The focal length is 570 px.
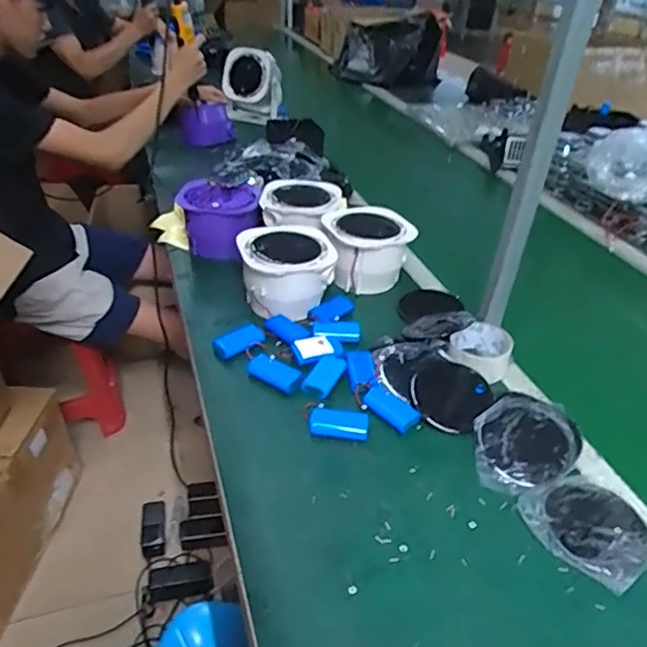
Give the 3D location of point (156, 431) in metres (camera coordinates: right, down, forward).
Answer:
(-0.504, 0.326, 1.729)

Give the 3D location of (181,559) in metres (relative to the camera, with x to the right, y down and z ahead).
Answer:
(-0.337, 0.559, 1.356)

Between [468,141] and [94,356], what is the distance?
125.1cm

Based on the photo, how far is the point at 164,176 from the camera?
1.358 metres

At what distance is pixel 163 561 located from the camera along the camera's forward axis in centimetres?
135.3

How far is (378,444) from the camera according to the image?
0.677m

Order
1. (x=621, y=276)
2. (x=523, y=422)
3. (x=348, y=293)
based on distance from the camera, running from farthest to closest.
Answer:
1. (x=621, y=276)
2. (x=348, y=293)
3. (x=523, y=422)

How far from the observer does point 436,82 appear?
2.521 m

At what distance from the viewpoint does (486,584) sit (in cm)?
53.2

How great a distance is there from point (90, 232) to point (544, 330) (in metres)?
1.186

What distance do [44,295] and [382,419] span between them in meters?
0.993

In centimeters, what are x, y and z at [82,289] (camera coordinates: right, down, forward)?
(-57.4, -8.1, 137.6)

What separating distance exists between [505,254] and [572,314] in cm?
68.9

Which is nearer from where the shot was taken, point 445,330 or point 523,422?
point 523,422

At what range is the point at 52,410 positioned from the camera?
4.588 ft

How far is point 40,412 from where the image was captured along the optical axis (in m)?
1.348

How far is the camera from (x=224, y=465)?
63.7cm

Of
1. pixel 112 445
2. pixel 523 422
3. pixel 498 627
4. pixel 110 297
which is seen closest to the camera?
pixel 498 627

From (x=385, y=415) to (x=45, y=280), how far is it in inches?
40.30

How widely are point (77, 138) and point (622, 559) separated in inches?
49.45

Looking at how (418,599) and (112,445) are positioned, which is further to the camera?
(112,445)

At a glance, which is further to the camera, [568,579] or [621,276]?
[621,276]

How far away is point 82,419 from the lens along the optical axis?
171.4cm
